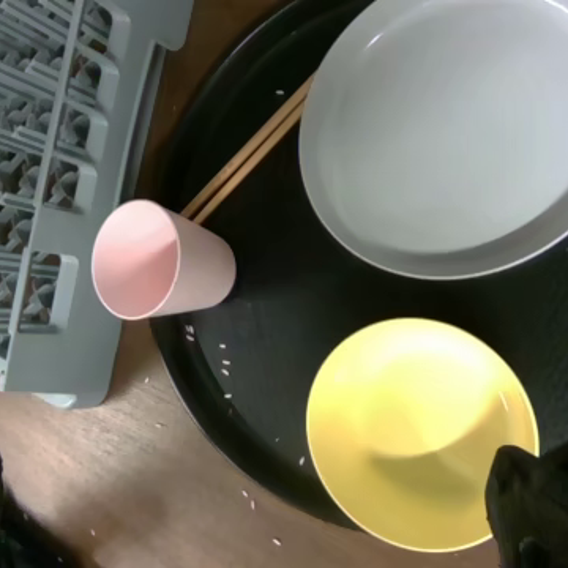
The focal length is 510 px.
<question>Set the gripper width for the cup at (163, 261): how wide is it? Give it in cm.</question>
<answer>Approximately 9.6 centimeters</answer>
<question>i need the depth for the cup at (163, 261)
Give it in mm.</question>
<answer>Approximately 359 millimeters</answer>
